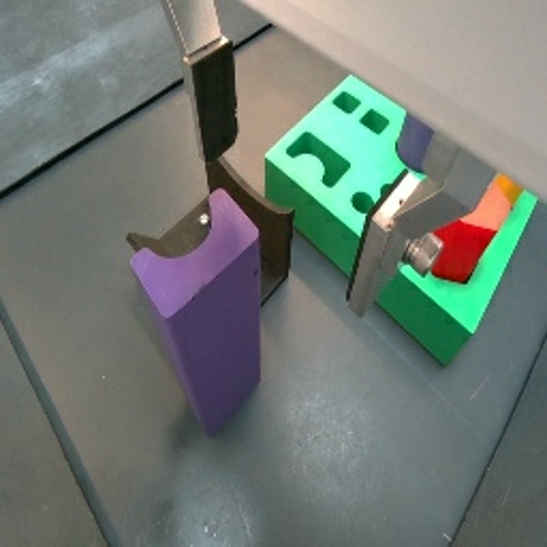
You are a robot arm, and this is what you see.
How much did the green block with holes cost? Can't tell from the photo.
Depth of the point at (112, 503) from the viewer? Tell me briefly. The range from the camera to the point at (112, 503) is 252 mm.
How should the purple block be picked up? Grip it firmly by its flat opposite sides, keeping it upright as you lift.
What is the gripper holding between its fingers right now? Nothing, its fingers are apart.
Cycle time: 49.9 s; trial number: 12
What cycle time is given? The cycle time is 49.9 s.
